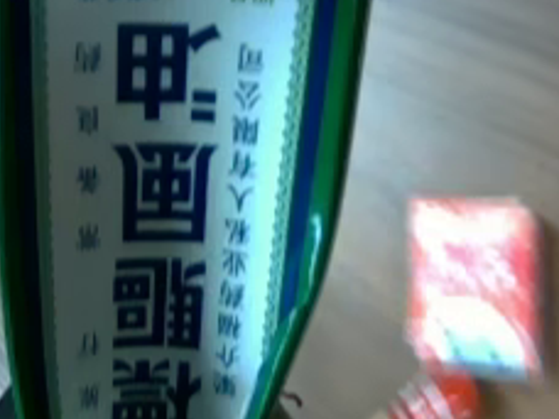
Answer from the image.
> If I drew a straight line from the spot at (212, 202) to the spot at (140, 99), how long would it be? Give it in millimetres. Just the number.
12
> the camera and the spot at (116, 204) less than 150 mm apart?
Yep.
> Find the depth of the spot at (243, 344). Give it in millimetres. Just the number.
80
> What is the distance between the spot at (243, 344) and the spot at (35, 175), measured point to point? Give it in millimetres. Just the number.
26
> Along the viewing direction, how far away is the spot at (212, 202)? Give it in millimetres. Just the number.
73
> What's the length of the vector from the spot at (116, 204) to the spot at (344, 99)? Give it in millimetres. Just the number.
22
> What's the distance to the spot at (140, 99) from the camera position? Give it in millimetres. Just the number.
68
> How far away from the viewer does the spot at (344, 99) sit? Give it in millimetres. Just the number.
72
